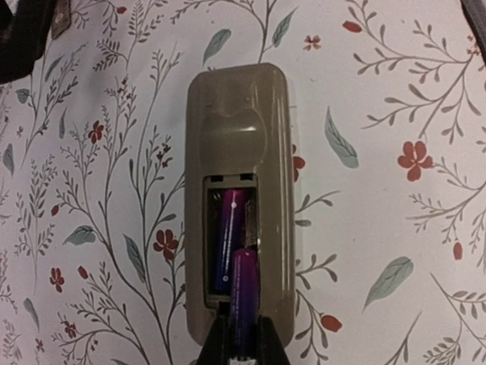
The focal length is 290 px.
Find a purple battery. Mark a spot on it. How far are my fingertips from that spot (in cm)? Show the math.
Where the fingertips would meet: at (242, 329), depth: about 9.4 cm
Purple battery: at (233, 200), depth: about 11.8 cm
Ahead = object depth - fingertip depth = 11.8 - 9.4 = 2.4 cm
Right of the fingertips: about -0.4 cm
Down from the fingertips: about -4.5 cm
Total distance = sqrt(ahead^2 + right^2 + down^2) = sqrt(2.4^2 + (-0.4)^2 + (-4.5)^2) = 5.1 cm
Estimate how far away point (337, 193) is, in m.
0.127
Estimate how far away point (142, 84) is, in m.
0.164
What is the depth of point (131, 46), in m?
0.173
